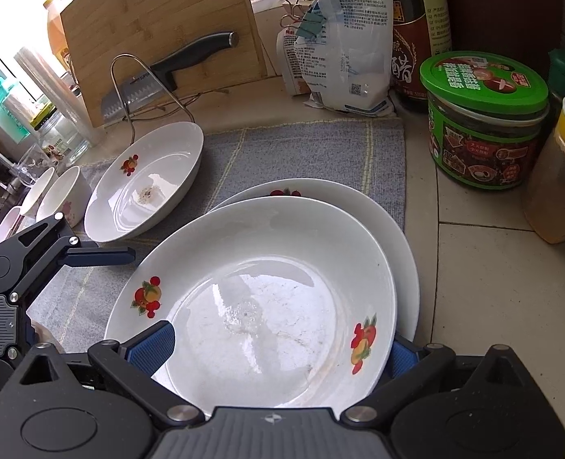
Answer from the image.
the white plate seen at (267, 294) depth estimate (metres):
0.16
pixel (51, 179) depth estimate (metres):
0.43
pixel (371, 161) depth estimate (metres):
0.26
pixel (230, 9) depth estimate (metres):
0.27
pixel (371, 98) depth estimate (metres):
0.26
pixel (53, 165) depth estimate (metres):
0.56
